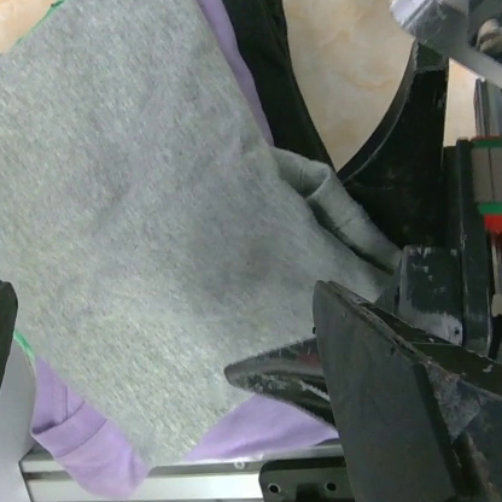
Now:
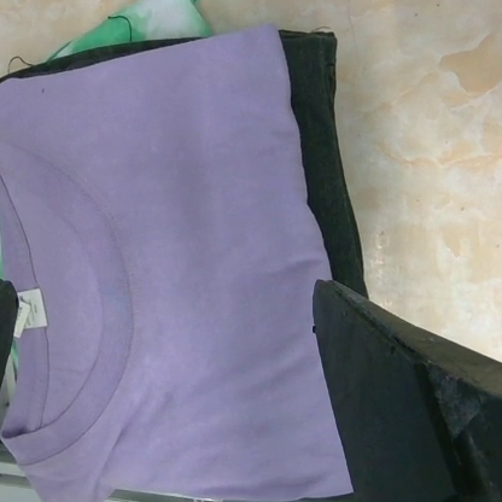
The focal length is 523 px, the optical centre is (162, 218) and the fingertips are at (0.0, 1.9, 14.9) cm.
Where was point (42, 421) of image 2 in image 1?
[67, 412]
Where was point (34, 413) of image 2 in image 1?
[58, 405]
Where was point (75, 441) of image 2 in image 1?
[101, 425]
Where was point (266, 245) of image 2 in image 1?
[242, 202]
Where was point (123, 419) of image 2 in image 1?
[140, 399]
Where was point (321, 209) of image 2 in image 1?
[292, 150]
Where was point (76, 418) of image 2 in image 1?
[97, 404]
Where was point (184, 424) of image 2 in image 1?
[199, 391]
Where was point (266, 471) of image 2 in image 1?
[285, 420]
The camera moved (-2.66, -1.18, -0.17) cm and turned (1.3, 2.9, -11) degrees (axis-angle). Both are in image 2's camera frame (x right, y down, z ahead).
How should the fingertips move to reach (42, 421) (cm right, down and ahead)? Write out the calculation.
Same point in image 1: (67, 412)
Lens distortion: small
Corrected for the turn = (67, 412) rotated by (-1.3, -2.9, 11) degrees = (1, 403)
Disparity in x = 1 - 42 = -41 px
Pixels from centre = 1 - 162 = -161 px
Depth = (focal length · move right - pixels from centre · move ahead) / disparity = (523 · (-2.66) - (-161) · (-0.17)) / (-41) = (-1391.18 - 27.37) / (-41) = -1418.55 / (-41) = 34.6 cm
Right of the camera = (x - centre x) · depth / focal length = (42 - 162) · 34.6 / 523 = -7.9 cm
Down from the camera = (y - centre y) · depth / focal length = (421 - 218) · 34.6 / 523 = 13.4 cm
From the fingertips = (right, down, depth) - fingertips = (-7.9, 13.4, 34.6) - (0.0, 1.9, 14.9) = (-7.9, 11.5, 19.7) cm
Would closing now pinch that exact spot? no
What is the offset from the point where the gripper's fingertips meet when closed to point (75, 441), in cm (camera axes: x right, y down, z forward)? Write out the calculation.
Same point in image 1: (101, 425)
Lens distortion: small
Corrected for the turn = (101, 425) rotated by (-1.3, -2.9, 11) degrees = (33, 422)
Disparity in x = 33 - 75 = -42 px
Pixels from centre = 33 - 162 = -129 px
Depth = (focal length · move right - pixels from centre · move ahead) / disparity = (523 · (-2.66) - (-129) · (-0.17)) / (-42) = (-1391.18 - 21.93) / (-42) = -1413.11 / (-42) = 33.6 cm
Right of the camera = (x - centre x) · depth / focal length = (75 - 162) · 33.6 / 523 = -5.6 cm
Down from the camera = (y - centre y) · depth / focal length = (441 - 218) · 33.6 / 523 = 14.3 cm
From the fingertips = (right, down, depth) - fingertips = (-5.6, 14.3, 33.6) - (0.0, 1.9, 14.9) = (-5.6, 12.4, 18.7) cm
Would closing now pinch that exact spot? no
